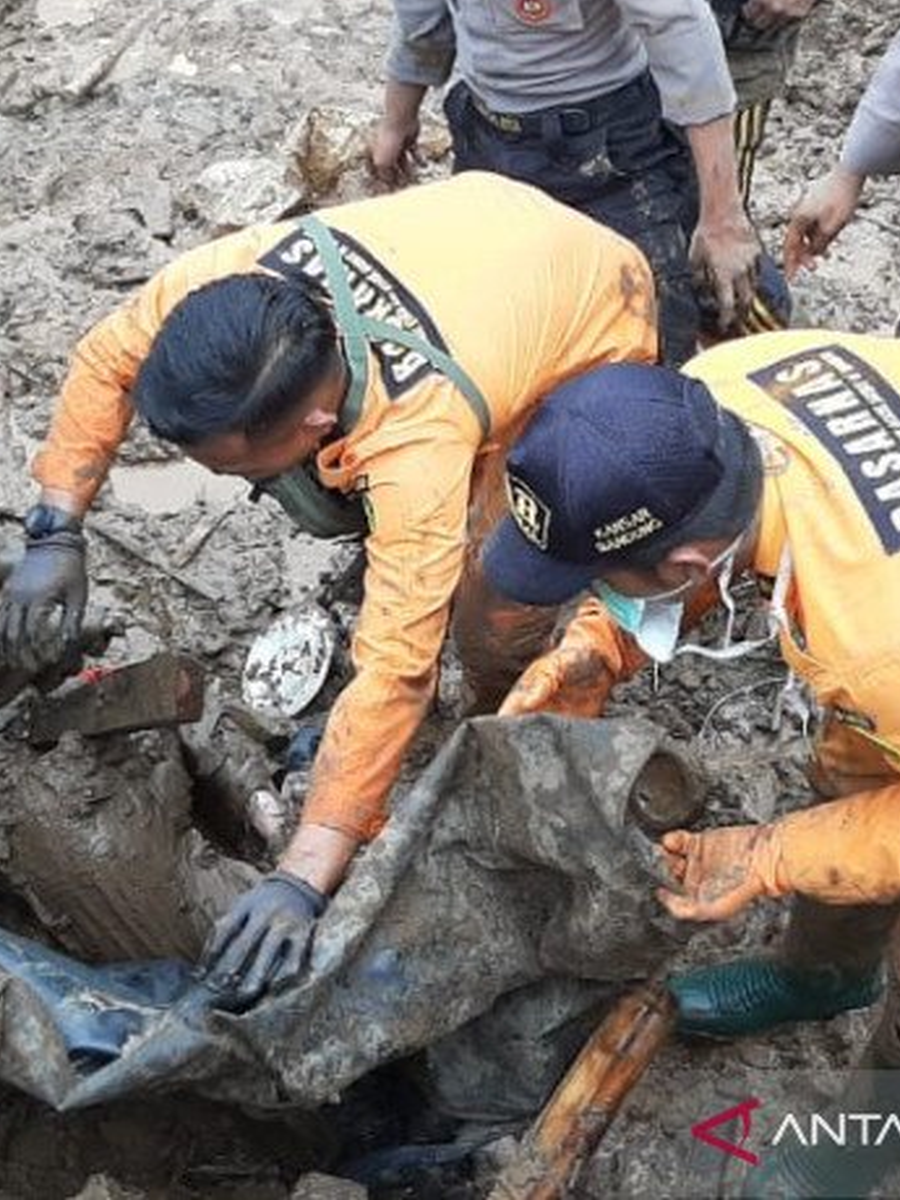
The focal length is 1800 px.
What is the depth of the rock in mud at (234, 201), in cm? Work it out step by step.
Edge pixels: (182, 208), (297, 177)
Real size ≈ 35.7 cm
Apparent size = √((297 - 182)² + (208 - 177)²) = 119 px
Distance = focal length · real size / apparent size = 1800 · 35.7 / 119 = 540.0 cm
